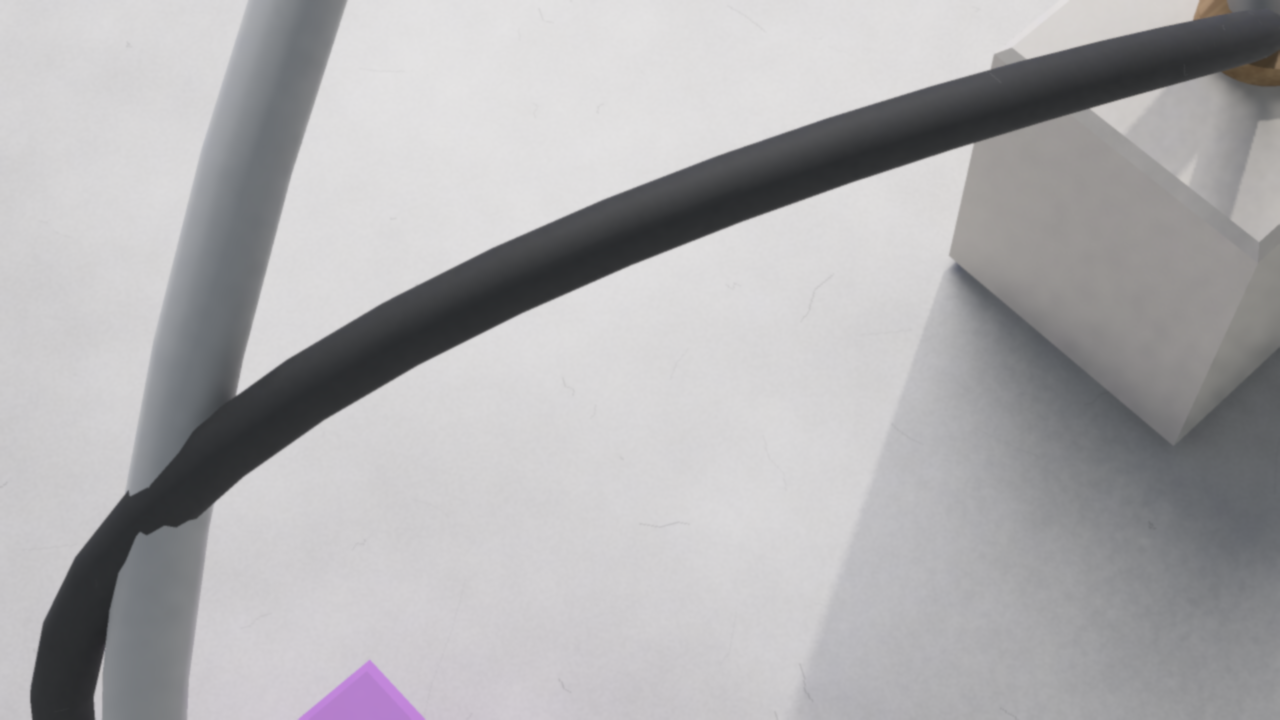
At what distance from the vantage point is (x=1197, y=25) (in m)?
0.297

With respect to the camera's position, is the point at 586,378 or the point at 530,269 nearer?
the point at 530,269

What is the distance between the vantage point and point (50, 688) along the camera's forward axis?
10.56 inches

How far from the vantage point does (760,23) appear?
46.8 cm

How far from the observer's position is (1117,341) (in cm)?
40.7

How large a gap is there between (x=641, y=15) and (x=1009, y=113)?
0.219m

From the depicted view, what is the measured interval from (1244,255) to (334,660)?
17.5 cm

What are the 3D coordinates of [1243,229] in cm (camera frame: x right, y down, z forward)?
(9.9, -2.1, 35.8)

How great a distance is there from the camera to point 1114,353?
0.411 m

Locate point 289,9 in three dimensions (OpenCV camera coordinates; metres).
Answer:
(-0.038, -0.038, 0.234)

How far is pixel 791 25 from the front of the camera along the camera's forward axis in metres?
0.467

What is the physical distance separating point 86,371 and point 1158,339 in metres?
0.205

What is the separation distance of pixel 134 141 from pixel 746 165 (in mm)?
243

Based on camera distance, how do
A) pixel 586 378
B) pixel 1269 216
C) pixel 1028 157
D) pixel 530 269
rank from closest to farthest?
pixel 530 269, pixel 1269 216, pixel 1028 157, pixel 586 378

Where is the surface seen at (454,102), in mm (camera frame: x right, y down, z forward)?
(-39, -54, 458)

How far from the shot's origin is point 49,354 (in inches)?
16.88

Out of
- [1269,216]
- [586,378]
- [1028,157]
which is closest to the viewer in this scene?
[1269,216]

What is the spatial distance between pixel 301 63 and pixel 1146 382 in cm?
22.0

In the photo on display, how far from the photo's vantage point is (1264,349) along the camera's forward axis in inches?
16.37

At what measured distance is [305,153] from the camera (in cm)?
45.2

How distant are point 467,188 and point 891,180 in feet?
0.286

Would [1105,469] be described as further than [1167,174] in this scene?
Yes
